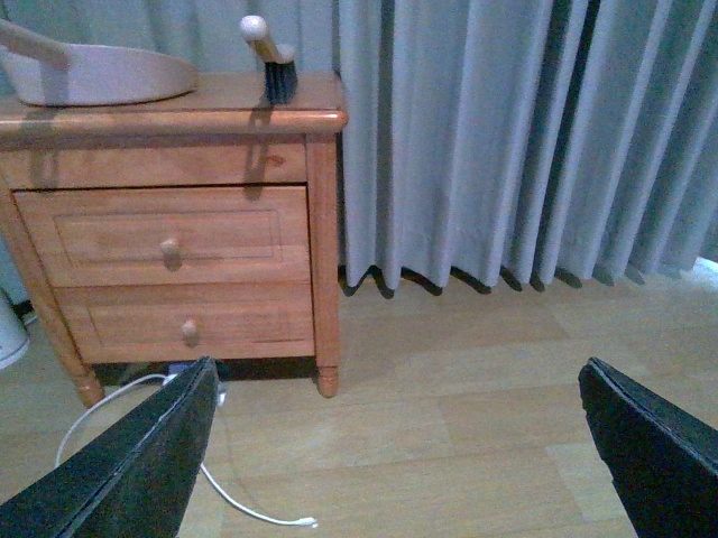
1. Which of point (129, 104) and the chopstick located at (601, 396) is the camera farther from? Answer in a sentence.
There isn't a chopstick in this view.
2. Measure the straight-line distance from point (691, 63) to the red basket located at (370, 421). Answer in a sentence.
No red basket in view, so I can't say.
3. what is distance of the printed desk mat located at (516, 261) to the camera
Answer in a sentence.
I can't answer that: there isn't a printed desk mat in the photo.
4. At which pixel can you see the curtain, and how far away, in cm?
(505, 145), 87.3 centimeters
